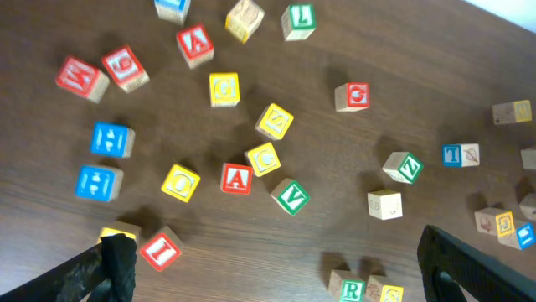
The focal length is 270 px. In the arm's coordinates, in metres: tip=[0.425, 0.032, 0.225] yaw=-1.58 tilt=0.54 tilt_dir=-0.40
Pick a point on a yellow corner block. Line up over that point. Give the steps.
Yellow corner block: pixel (181, 181)
Going straight down, the gripper lands at: (224, 190)
Offset right in the picture ≈ -0.045 m
Offset up in the picture ≈ 0.010 m
Picture right, in the arm's axes = (cos(yaw), sin(yaw)) = (cos(-1.58), sin(-1.58)) = (-0.009, -1.000)
Picture up, in the arm's axes = (-sin(yaw), cos(yaw)) = (1.000, -0.009)
Move = offset right × picture right + offset up × picture up = -0.045 × (-0.009, -1.000) + 0.010 × (1.000, -0.009) = (0.010, 0.045) m
Target = tip + move = (0.425, 0.032) + (0.010, 0.045) = (0.435, 0.077) m
Distance to move = √(0.010² + 0.045²) = 0.046 m
Lined up before the move (within 0.02 m)? 0.046 ≥ 0.02, so no
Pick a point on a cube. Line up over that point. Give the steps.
Cube: pixel (101, 179)
Going straight down, the gripper lands at: (224, 190)
Offset right in the picture ≈ -0.121 m
Offset up in the picture ≈ 0.012 m
Picture right, in the arm's axes = (cos(yaw), sin(yaw)) = (cos(-1.58), sin(-1.58)) = (-0.009, -1.000)
Picture up, in the arm's axes = (-sin(yaw), cos(yaw)) = (1.000, -0.009)
Move = offset right × picture right + offset up × picture up = -0.121 × (-0.009, -1.000) + 0.012 × (1.000, -0.009) = (0.013, 0.121) m
Target = tip + move = (0.425, 0.032) + (0.013, 0.121) = (0.438, 0.153) m
Distance to move = √(0.013² + 0.121²) = 0.122 m
Lined up before the move (within 0.02 m)? 0.122 ≥ 0.02, so no
